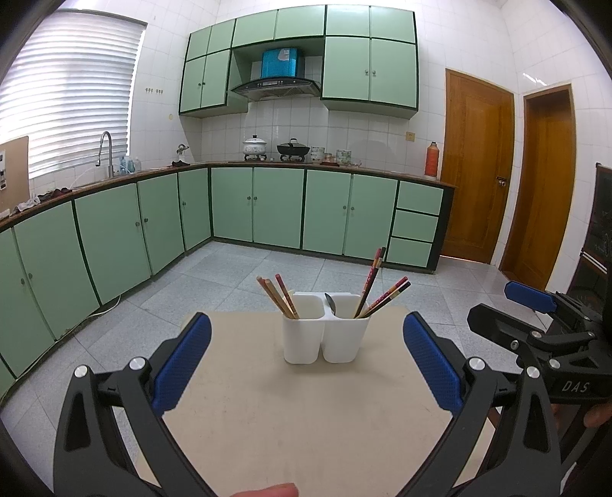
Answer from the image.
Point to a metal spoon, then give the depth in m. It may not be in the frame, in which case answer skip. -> (331, 304), 0.4 m
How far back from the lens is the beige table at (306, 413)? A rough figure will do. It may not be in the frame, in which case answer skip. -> roughly 0.3 m
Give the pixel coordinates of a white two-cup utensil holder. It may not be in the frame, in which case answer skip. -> (325, 331)
